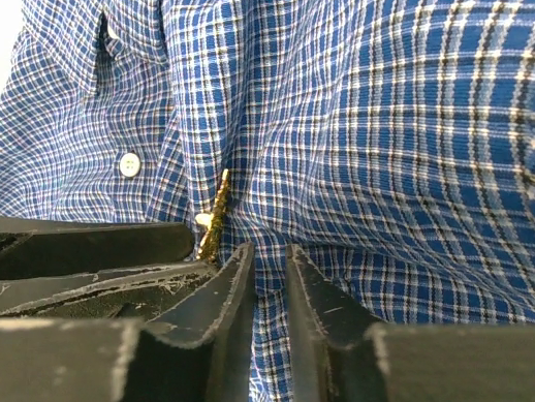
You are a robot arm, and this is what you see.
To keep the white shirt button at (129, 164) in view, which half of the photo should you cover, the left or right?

Right

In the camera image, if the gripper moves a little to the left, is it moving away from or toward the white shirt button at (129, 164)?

Toward

